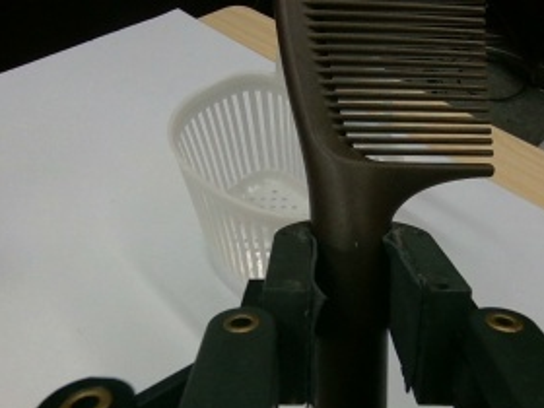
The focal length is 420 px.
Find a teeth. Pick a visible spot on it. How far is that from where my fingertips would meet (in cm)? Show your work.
Where the fingertips would meet: at (347, 265), depth ≈ 11.2 cm
Teeth: at (399, 51), depth ≈ 8.4 cm
Forward = object depth − fingertip depth = 8.4 − 11.2 = -2.8 cm
Right of the fingertips ≈ 0.8 cm
Down from the fingertips ≈ -4.5 cm
Straight-line distance = √(forward² + right² + down²) = √((-2.8)² + 0.8² + (-4.5)²) = 5.4 cm
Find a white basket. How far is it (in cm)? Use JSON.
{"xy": [234, 135], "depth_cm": 29.5}
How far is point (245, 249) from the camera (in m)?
0.235
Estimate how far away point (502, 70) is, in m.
1.625
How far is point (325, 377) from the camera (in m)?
0.085
